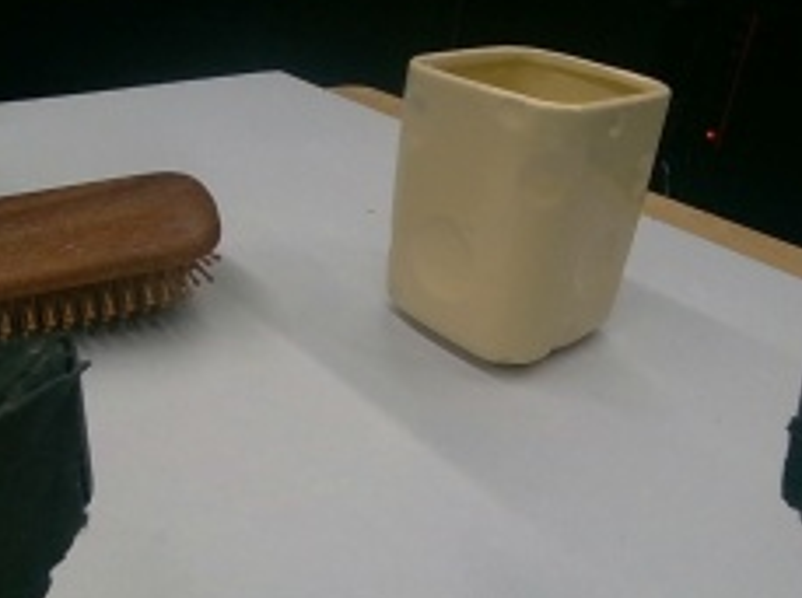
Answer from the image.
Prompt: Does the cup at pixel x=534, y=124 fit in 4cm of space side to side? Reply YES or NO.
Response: NO

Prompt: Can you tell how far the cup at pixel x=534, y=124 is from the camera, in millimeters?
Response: Approx. 254mm

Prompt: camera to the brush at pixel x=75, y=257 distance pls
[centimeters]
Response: Approx. 28.1cm

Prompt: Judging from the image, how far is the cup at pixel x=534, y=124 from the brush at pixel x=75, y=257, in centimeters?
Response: Approx. 17.1cm

